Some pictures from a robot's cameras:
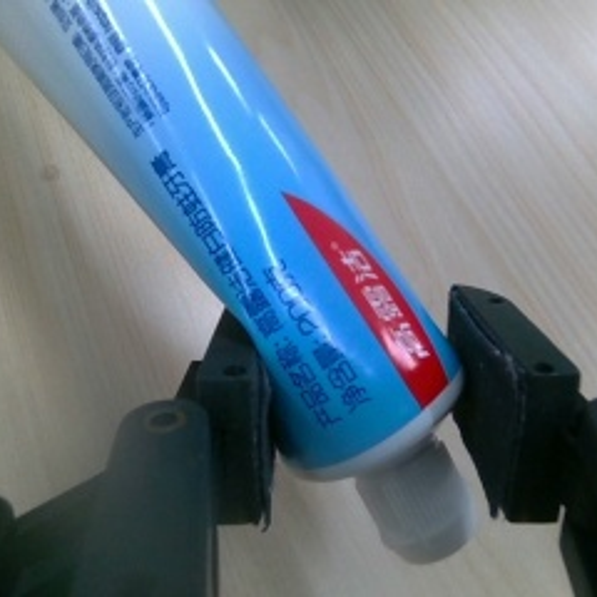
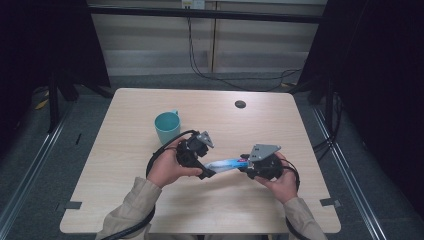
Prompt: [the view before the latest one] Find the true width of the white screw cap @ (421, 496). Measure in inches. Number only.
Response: 0.6

